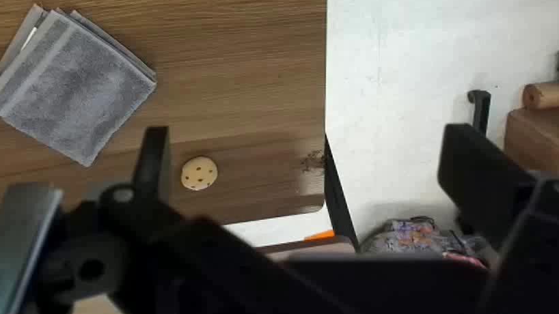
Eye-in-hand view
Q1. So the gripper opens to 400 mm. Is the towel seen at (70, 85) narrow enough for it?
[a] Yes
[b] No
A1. a

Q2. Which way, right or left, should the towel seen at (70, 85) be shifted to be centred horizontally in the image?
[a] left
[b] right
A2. b

